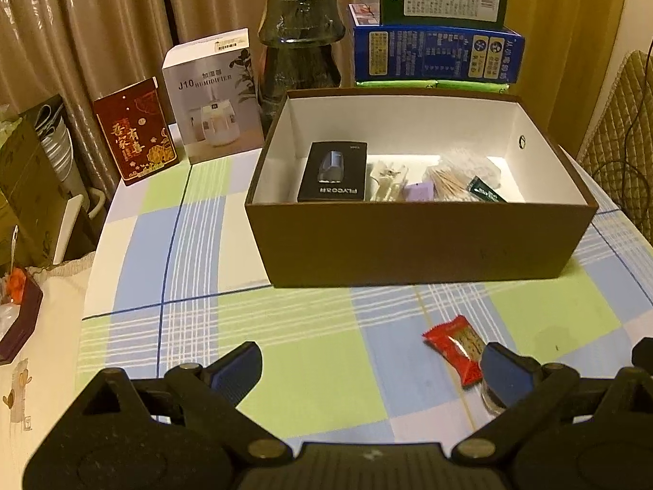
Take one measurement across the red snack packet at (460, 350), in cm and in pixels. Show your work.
Real span ≈ 3.9 cm
Edges: (447, 361), (479, 335)
Apparent span = √((479 − 447)² + (361 − 335)²) = 41 px
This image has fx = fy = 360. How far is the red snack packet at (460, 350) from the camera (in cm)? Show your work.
Distance = focal length × real span ÷ apparent span = 360 × 3.9 ÷ 41 = 34.2 cm
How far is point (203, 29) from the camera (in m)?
1.115
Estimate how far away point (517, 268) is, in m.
0.375
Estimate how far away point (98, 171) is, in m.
1.270
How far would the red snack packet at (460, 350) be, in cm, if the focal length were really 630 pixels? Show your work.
Distance = focal length × real span ÷ apparent span = 630 × 3.9 ÷ 41 = 59.9 cm
